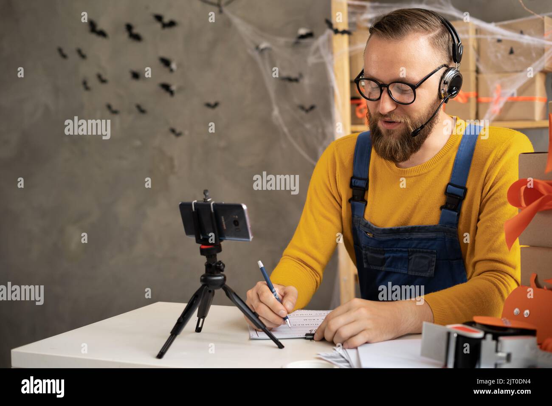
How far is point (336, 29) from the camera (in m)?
2.798
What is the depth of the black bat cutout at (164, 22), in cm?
308.6
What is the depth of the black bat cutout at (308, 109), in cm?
289.5
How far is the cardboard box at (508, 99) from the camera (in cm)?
244.1
